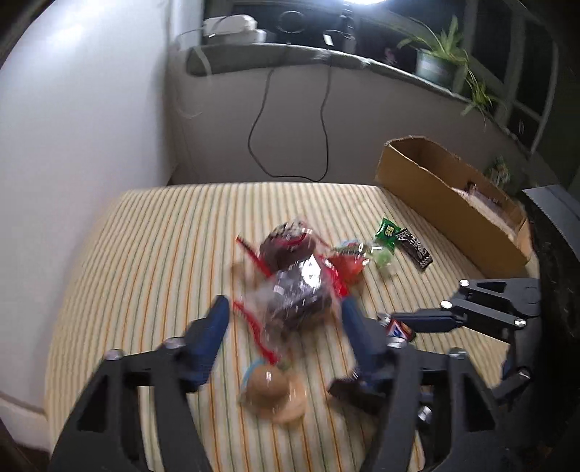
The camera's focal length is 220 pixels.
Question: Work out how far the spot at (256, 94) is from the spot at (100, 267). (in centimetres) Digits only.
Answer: 47.1

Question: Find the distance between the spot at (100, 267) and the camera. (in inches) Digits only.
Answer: 6.4

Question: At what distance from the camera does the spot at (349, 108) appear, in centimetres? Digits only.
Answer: 48.4

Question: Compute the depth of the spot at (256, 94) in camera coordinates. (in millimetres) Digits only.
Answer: 437

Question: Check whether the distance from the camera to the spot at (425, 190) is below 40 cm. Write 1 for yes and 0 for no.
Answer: 1

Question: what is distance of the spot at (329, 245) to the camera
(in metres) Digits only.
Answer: 0.214

